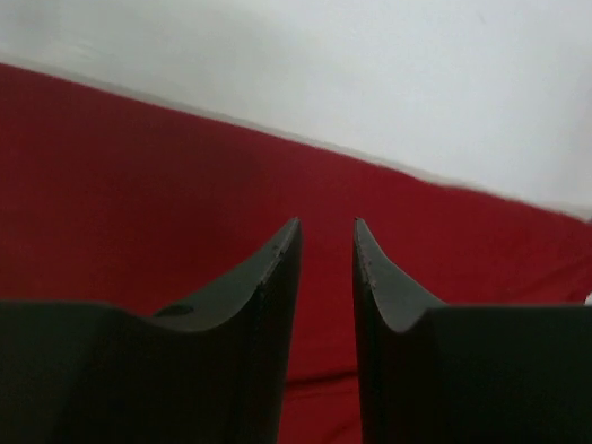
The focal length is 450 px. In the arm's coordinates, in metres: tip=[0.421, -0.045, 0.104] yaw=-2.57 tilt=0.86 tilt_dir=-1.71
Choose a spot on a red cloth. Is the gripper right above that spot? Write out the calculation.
Red cloth: pixel (122, 201)
Spot straight below the gripper: (222, 172)
Offset right in the picture ≈ -0.047 m
Offset up in the picture ≈ -0.004 m
Picture right, in the arm's axes = (cos(yaw), sin(yaw)) = (cos(-2.57), sin(-2.57)) = (-0.841, -0.541)
Picture up, in the arm's axes = (-sin(yaw), cos(yaw)) = (0.541, -0.841)
Move = offset right · picture right + offset up · picture up = -0.047 · (-0.841, -0.541) + (-0.004) · (0.541, -0.841) = (0.037, 0.029) m
New position = tip + move = (0.421, -0.045) + (0.037, 0.029) = (0.458, -0.016) m
Length of the move = √(0.037² + 0.029²) = 0.047 m
Lined up (within 0.02 m)? 0.047 ≥ 0.02, so no
